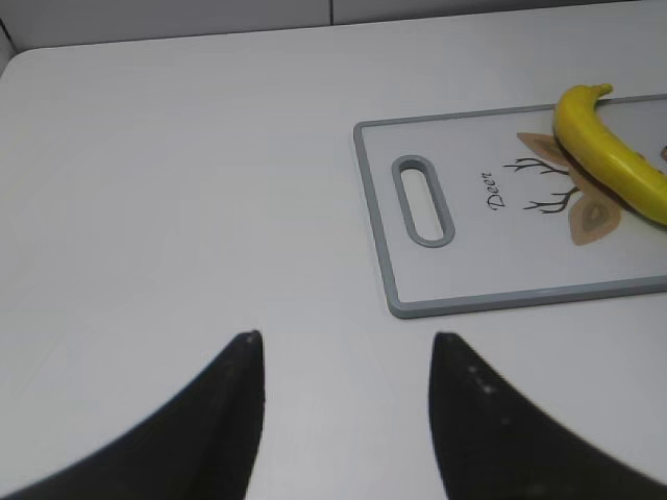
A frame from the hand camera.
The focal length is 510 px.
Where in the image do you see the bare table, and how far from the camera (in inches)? column 178, row 177, 19.1 inches
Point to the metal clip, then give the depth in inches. metal clip not found
